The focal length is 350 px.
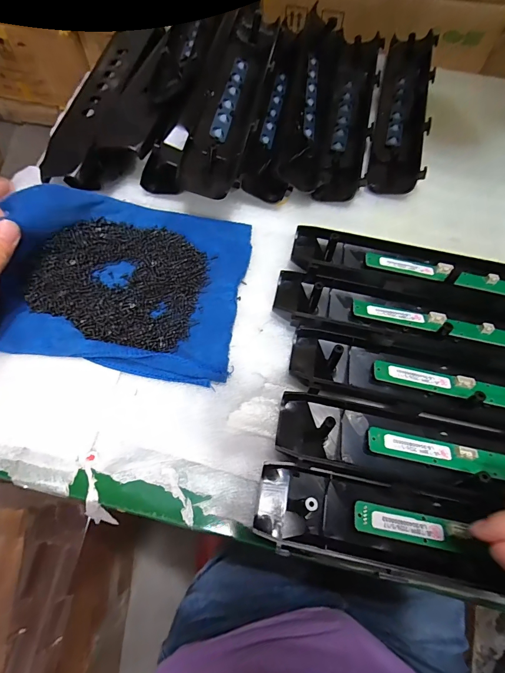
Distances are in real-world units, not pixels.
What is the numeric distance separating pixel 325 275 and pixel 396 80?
31.0cm

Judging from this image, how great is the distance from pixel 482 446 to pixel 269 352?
178mm

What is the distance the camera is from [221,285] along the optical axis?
1.032 feet

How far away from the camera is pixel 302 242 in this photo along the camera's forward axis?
0.337 m

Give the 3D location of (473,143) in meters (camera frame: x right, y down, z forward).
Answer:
(0.244, -0.213, 0.386)

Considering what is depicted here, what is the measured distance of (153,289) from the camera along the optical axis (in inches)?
11.99

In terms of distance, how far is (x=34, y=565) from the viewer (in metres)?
0.451

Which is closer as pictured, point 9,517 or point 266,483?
point 266,483

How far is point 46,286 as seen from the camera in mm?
301

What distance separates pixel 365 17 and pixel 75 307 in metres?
0.937

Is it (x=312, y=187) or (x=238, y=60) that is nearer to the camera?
(x=312, y=187)

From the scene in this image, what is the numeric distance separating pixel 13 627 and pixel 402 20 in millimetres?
1281

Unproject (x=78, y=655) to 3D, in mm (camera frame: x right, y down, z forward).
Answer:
(-291, 535, 586)

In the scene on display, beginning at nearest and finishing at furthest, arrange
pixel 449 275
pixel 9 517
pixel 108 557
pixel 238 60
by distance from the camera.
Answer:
pixel 449 275 < pixel 238 60 < pixel 9 517 < pixel 108 557

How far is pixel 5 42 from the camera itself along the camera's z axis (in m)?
1.148

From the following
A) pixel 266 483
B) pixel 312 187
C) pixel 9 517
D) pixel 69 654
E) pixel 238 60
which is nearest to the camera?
pixel 266 483

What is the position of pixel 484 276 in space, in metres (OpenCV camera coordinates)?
(0.210, -0.054, 0.317)

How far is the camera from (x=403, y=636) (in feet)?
1.204

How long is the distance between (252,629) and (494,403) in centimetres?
32.2

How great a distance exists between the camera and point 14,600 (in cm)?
43.7

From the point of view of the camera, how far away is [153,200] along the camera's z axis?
1.161 feet

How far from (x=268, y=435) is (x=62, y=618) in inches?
15.49

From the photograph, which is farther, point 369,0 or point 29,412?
point 369,0
